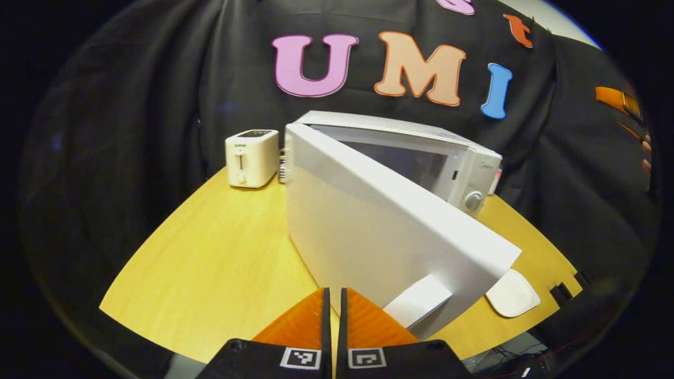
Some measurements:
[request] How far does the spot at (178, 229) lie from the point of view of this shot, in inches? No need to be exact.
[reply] Approximately 15 in.
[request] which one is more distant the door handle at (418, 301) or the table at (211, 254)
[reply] Looks like the table.
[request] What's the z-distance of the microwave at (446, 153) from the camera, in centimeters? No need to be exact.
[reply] It's about 36 cm away.
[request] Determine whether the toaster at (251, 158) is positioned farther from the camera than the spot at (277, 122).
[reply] No
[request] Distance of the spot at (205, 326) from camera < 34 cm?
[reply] Yes
